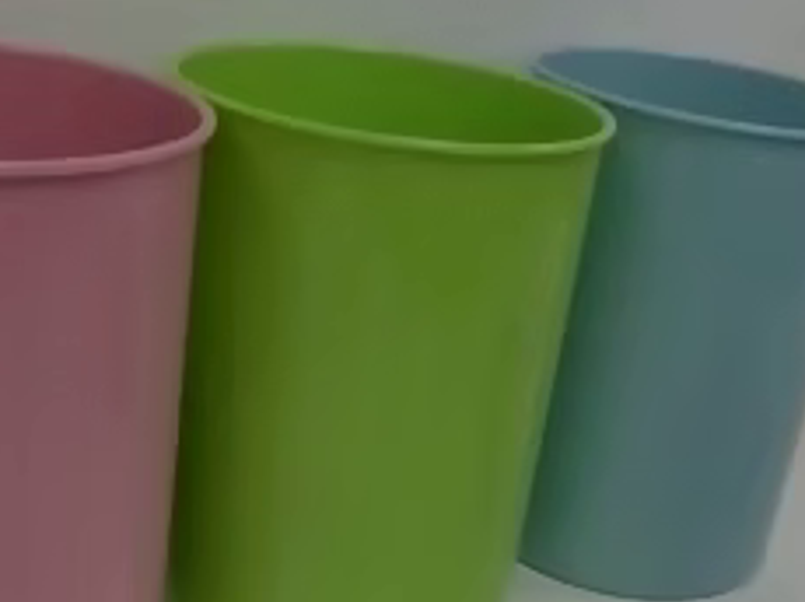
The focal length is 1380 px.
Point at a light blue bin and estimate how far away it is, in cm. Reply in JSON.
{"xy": [722, 239], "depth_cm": 55.4}
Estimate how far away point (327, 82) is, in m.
0.57
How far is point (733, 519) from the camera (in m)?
0.62
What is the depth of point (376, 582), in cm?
50.3
